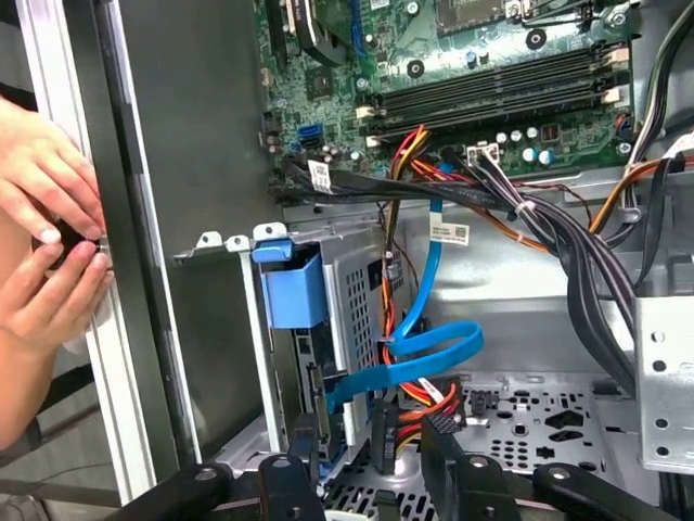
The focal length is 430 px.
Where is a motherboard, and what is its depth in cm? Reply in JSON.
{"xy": [522, 80], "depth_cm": 26.0}
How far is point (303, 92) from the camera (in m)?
0.324
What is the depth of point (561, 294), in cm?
29.4
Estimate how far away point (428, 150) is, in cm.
29.0
